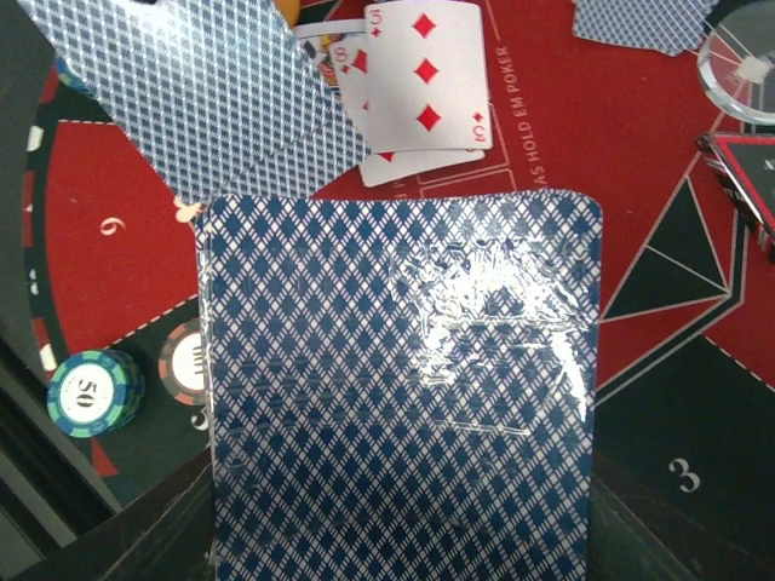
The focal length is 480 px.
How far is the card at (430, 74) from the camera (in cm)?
25.0
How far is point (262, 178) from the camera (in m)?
0.143
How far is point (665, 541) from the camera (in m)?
0.056
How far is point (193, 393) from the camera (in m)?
0.214
